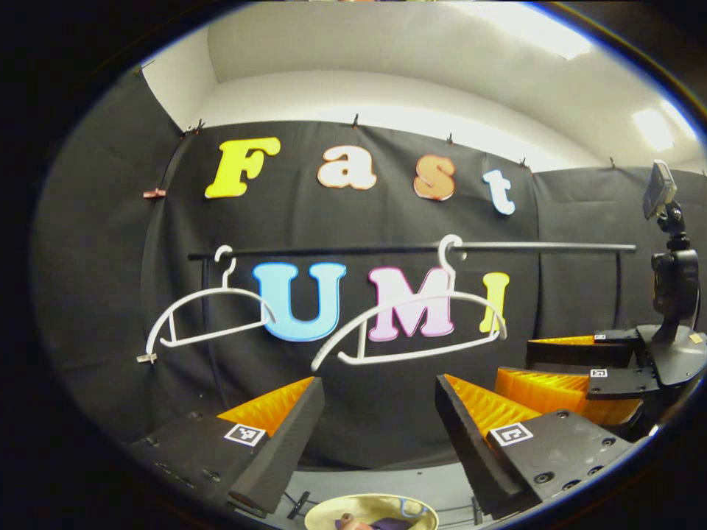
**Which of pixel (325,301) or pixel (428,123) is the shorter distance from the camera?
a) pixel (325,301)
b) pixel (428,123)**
a

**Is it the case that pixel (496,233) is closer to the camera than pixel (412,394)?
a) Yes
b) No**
b

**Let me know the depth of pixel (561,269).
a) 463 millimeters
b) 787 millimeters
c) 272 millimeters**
b

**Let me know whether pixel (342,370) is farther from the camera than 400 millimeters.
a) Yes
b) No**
a

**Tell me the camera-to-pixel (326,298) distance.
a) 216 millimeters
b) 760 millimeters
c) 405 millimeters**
b

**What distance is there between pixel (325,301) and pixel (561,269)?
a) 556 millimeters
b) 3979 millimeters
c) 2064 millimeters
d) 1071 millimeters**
d

